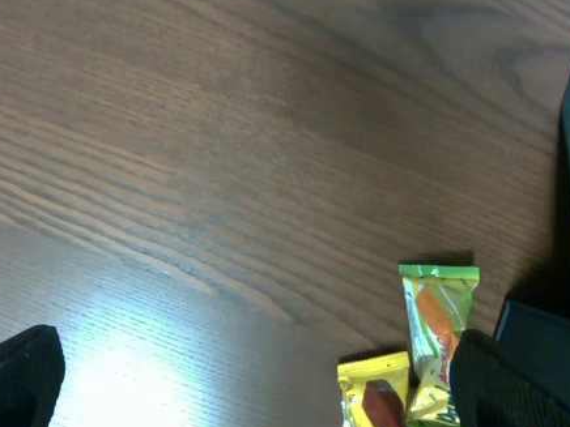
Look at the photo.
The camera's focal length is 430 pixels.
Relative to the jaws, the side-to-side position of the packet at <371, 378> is 8.8 centimetres right.
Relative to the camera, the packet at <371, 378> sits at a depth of 31.5 centimetres.
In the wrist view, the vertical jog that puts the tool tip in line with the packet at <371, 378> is 18.5 centimetres down.
